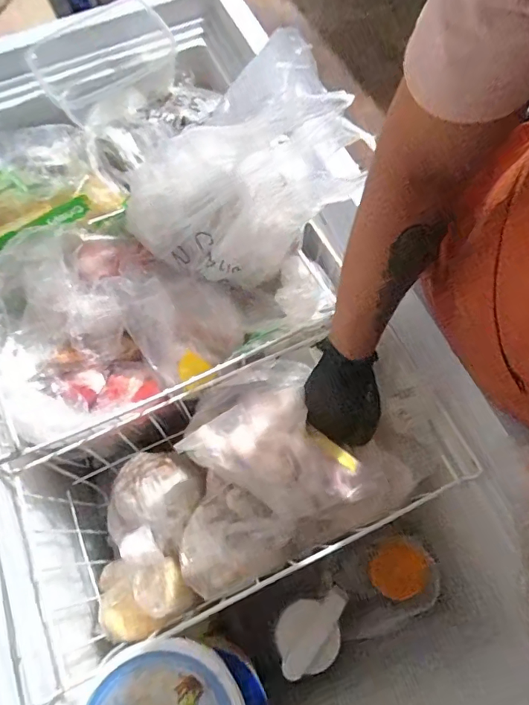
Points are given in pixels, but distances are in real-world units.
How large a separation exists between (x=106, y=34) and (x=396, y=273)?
59.6 cm

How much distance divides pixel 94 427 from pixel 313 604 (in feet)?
1.380

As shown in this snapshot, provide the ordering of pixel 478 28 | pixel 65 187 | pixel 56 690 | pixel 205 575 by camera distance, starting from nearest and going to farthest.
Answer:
pixel 478 28
pixel 56 690
pixel 205 575
pixel 65 187

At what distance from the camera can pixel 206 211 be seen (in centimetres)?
54.2

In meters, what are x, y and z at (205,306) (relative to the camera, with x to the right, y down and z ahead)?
(-0.080, -0.061, 0.604)

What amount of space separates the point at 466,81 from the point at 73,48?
0.634 meters

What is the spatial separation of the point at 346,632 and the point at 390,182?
72.0cm

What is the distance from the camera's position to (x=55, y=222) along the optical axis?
596mm

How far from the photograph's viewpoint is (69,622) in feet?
1.728

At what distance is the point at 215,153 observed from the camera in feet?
1.707

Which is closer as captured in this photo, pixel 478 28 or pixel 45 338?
pixel 478 28

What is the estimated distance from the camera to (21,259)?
56.8cm

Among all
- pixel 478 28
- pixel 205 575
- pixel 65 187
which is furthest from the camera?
pixel 65 187

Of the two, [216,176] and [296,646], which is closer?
[216,176]

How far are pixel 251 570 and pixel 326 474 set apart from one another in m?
0.154

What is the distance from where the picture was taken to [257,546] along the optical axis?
0.527 m

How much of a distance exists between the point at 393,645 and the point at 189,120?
86.4 cm

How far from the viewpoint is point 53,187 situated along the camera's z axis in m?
0.562

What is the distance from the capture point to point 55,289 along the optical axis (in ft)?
1.936

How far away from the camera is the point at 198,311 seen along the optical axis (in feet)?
1.979

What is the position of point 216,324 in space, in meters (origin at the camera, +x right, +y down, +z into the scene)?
(-0.066, -0.037, 0.603)

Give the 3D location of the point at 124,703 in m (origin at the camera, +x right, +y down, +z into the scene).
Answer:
(-0.131, 0.329, 0.399)
